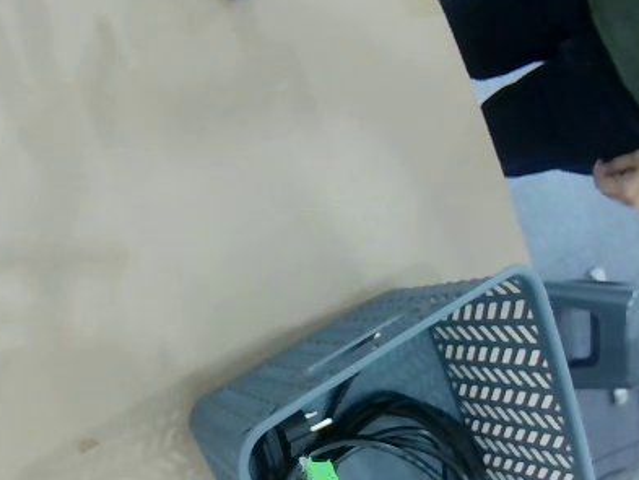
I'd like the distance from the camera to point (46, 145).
15.5 inches
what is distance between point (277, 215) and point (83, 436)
7.8 inches
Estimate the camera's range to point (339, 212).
15.3 inches
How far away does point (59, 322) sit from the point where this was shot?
14.7 inches
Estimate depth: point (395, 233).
15.3 inches
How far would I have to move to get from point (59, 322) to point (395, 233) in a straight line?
9.2 inches
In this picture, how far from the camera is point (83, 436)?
14.2 inches
